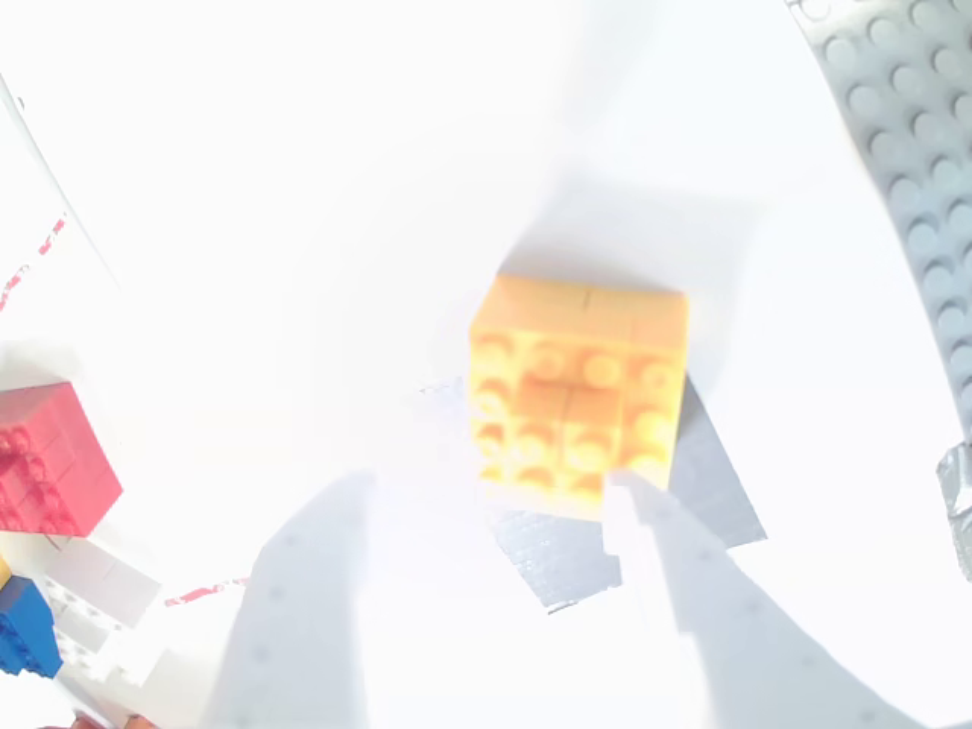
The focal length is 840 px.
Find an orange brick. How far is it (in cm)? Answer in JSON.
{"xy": [579, 395], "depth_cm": 12.3}
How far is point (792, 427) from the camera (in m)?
0.144
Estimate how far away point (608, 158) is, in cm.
12.9
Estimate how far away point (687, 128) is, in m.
0.124
